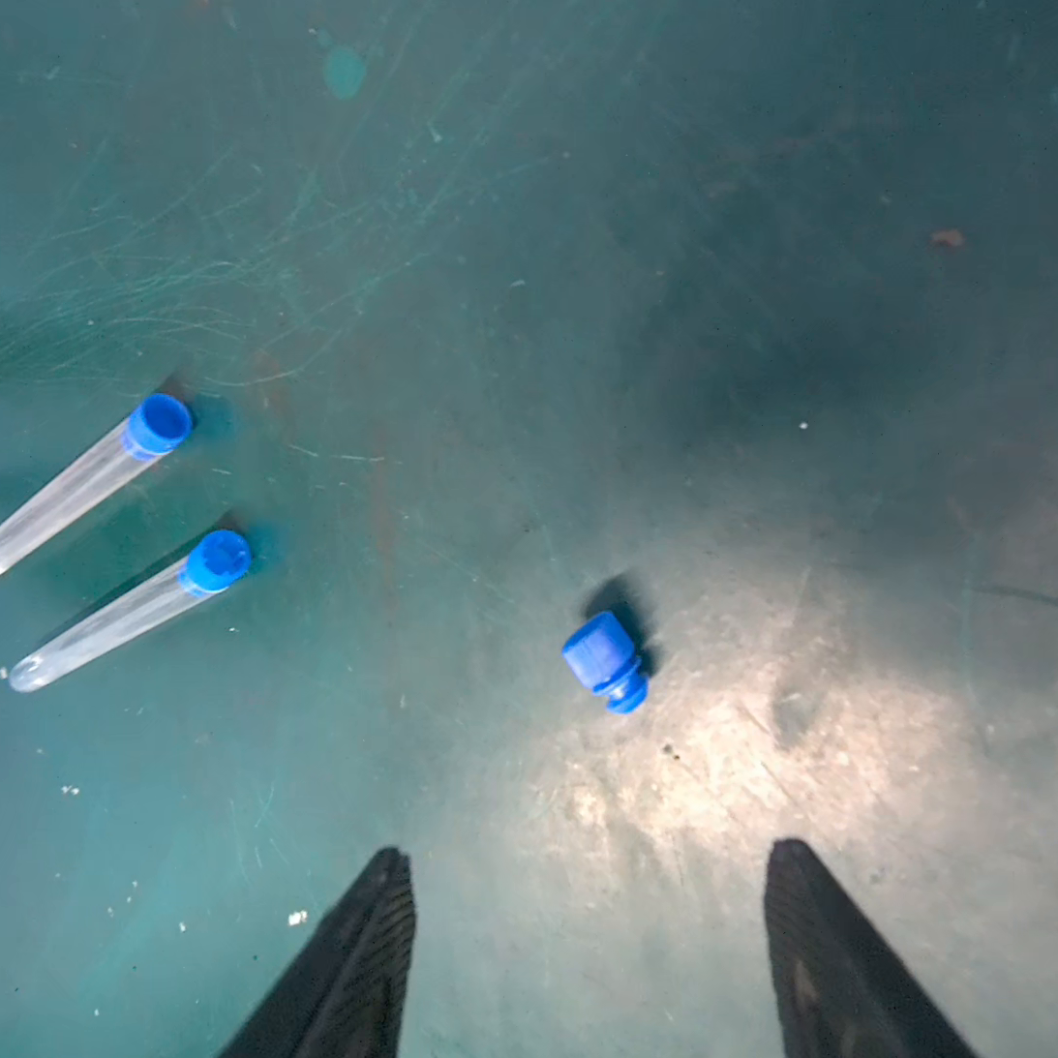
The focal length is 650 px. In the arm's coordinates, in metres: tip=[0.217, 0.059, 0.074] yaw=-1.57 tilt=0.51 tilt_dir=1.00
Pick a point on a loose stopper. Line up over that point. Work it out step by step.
Loose stopper: pixel (606, 662)
Going straight down, the gripper lands at: (699, 693)
Gap right in the image ≈ -0.019 m
Gap up in the image ≈ 0.009 m
Image right, in the arm's axes = (cos(yaw), sin(yaw)) = (cos(-1.57), sin(-1.57)) = (0.001, -1.000)
Image up, in the arm's axes = (-sin(yaw), cos(yaw)) = (1.000, 0.001)
Move = gap right * image right + gap up * image up = -0.019 * (0.001, -1.000) + 0.009 * (1.000, 0.001) = (0.009, 0.019) m
New position = tip + move = (0.217, 0.059) + (0.009, 0.019) = (0.226, 0.078) m
Distance to move = sqrt(0.009^2 + 0.019^2) = 0.021 m
Already lined up (within 0.02 m)? 0.021 >= 0.02, so no
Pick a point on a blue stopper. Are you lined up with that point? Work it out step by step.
Blue stopper: pixel (160, 426)
Going straight down, the gripper lands at: (699, 693)
Gap right in the image ≈ -0.175 m
Gap up in the image ≈ 0.054 m
Image right, in the arm's axes = (cos(yaw), sin(yaw)) = (cos(-1.57), sin(-1.57)) = (0.001, -1.000)
Image up, in the arm's axes = (-sin(yaw), cos(yaw)) = (1.000, 0.001)
Move = gap right * image right + gap up * image up = -0.175 * (0.001, -1.000) + 0.054 * (1.000, 0.001) = (0.054, 0.175) m
New position = tip + move = (0.217, 0.059) + (0.054, 0.175) = (0.271, 0.234) m
Distance to move = sqrt(0.054^2 + 0.175^2) = 0.183 m
Lined up (within 0.02 m)? 0.183 >= 0.02, so no
